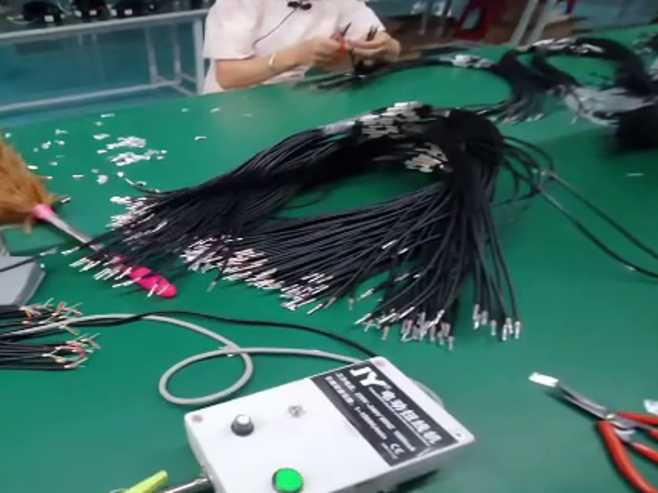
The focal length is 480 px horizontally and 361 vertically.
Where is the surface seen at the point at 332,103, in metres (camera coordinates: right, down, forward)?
(-0.007, -0.409, 1.146)

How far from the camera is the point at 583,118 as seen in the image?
1.035 metres

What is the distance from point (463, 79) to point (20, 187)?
1.083 meters

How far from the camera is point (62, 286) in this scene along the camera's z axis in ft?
1.487

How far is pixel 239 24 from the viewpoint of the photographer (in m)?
1.170

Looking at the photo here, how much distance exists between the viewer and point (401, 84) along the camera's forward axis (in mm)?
1284

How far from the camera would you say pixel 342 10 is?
4.370ft

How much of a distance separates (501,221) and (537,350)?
0.611ft

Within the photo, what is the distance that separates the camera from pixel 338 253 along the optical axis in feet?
1.834

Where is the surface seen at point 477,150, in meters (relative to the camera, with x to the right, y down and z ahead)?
(0.165, -0.149, 0.687)

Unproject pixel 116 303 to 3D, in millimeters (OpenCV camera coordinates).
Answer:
(-210, 76, 449)

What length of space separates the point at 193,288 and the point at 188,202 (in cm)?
17.4

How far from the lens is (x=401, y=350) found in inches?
18.11

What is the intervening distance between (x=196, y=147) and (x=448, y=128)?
15.19 inches

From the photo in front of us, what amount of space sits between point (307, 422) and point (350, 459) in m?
0.037

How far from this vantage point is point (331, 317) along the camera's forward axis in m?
0.478

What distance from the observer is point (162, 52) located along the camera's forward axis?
3.144 metres

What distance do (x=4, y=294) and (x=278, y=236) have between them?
1.037ft
